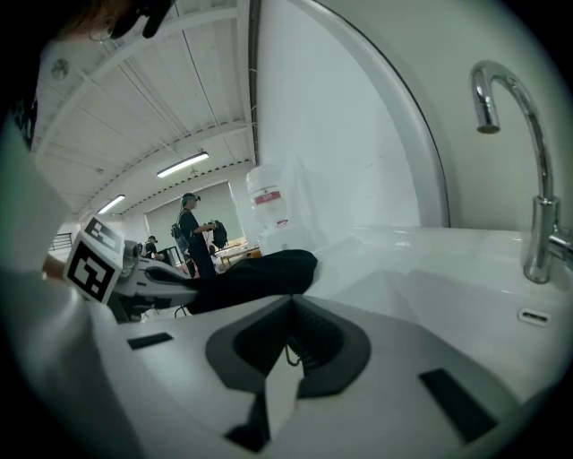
**Which sits closer to the camera, the point at (262,153) or the point at (277,112), in this frame? Answer in a sentence.**
It looks like the point at (277,112) is nearer.

**What's the camera depth reading for the point at (275,268)? Tell me briefly.**
24.8 centimeters, roughly.

**So which is further, the point at (327,169) or the point at (288,183)? Answer in a sentence.**
The point at (288,183) is further away.

**Looking at this photo, is the point at (228,134) or the point at (218,170) farther from where the picture was taken? Answer in a sentence.**
The farther one is the point at (218,170).

**Kindly provide the distance between the point at (275,268) and the point at (277,112). Tell me briefly.**
roughly 129.7 centimeters

